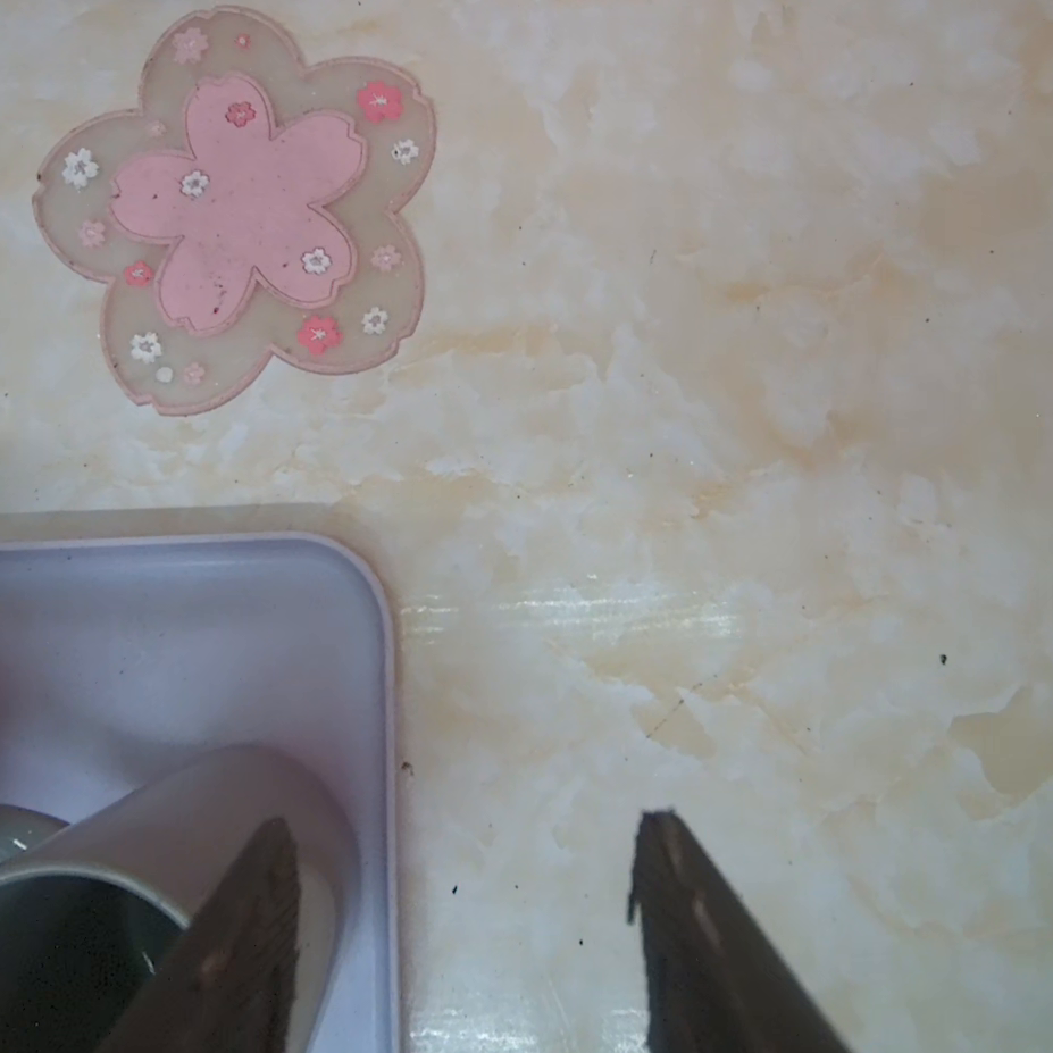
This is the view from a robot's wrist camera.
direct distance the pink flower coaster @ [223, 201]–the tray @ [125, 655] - 15.8 centimetres.
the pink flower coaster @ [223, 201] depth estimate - 29.2 centimetres.
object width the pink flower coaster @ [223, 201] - 14.9 centimetres.
